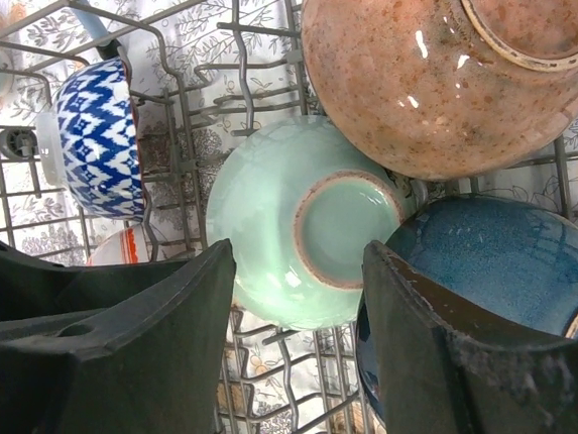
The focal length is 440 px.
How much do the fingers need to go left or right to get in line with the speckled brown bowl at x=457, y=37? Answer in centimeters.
Right: 5.1cm
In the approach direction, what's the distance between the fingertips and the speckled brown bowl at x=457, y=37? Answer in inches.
1.8in
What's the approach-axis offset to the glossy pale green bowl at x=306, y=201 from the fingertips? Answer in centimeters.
3.6cm
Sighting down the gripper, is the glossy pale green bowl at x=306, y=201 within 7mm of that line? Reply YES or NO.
NO
